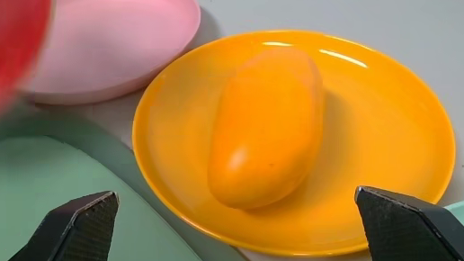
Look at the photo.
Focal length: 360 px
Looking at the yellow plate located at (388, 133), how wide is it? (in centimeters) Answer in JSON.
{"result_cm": 18.8}
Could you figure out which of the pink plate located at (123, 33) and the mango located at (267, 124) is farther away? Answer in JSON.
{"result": "pink plate"}
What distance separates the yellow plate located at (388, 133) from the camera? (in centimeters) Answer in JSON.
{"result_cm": 22.8}
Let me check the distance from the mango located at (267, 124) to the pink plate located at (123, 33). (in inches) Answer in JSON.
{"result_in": 8.6}
